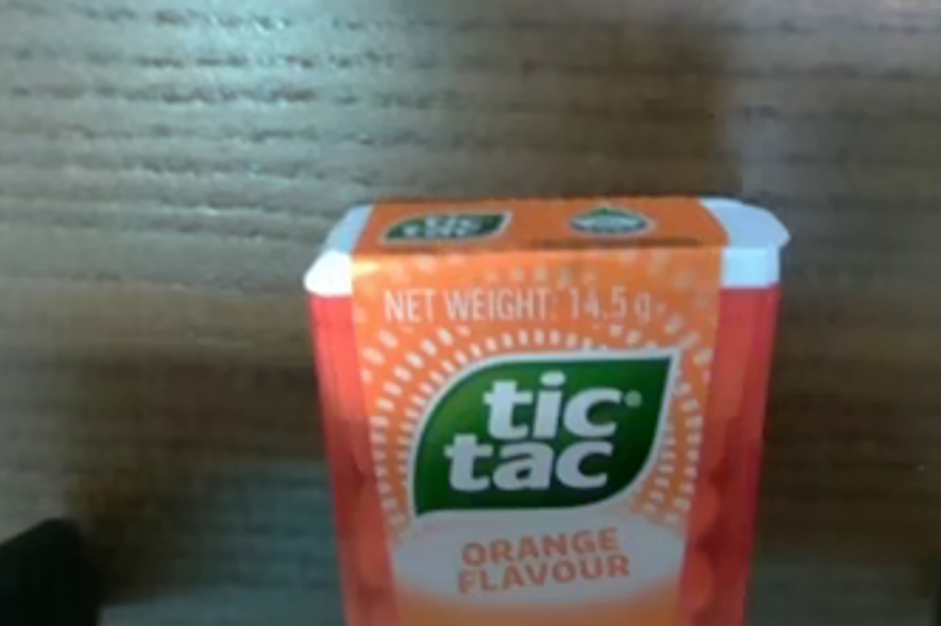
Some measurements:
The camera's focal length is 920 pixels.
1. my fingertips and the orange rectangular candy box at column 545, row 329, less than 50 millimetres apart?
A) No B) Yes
B
